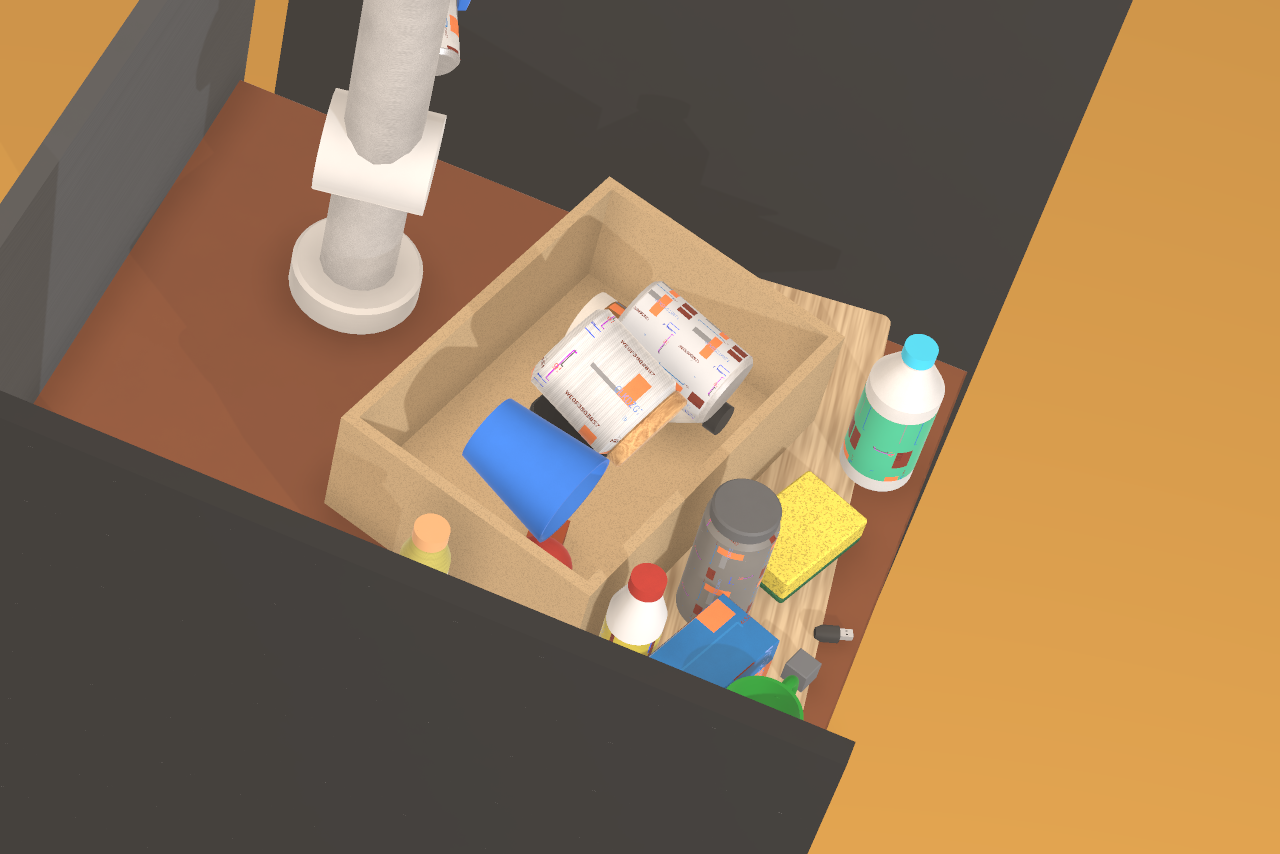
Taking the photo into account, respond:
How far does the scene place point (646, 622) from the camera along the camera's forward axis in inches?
108.55

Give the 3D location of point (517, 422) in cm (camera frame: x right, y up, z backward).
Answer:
(-10.1, 0.4, -282.4)

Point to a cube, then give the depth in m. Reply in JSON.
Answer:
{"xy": [802, 668], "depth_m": 2.875}

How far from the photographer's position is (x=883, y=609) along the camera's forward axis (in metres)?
4.09

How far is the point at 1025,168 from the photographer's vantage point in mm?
3184

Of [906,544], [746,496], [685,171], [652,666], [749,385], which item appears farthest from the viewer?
[906,544]

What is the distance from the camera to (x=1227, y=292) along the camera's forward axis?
452.1 centimetres

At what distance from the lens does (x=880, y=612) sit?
4.09 metres

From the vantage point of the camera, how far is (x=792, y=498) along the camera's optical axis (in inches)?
117.11

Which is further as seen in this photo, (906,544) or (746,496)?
(906,544)

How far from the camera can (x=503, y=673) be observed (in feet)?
7.21

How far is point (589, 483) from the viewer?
287.8 cm

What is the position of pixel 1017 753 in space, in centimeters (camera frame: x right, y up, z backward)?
(44.2, -38.2, -399.9)

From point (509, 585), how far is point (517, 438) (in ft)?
0.40

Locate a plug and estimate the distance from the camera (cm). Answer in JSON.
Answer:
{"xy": [832, 633], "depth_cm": 291.6}

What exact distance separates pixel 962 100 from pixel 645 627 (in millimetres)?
673

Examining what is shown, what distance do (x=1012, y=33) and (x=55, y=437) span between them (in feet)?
3.91

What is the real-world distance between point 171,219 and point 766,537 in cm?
65.4

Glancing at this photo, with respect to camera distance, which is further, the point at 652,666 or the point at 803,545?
the point at 803,545
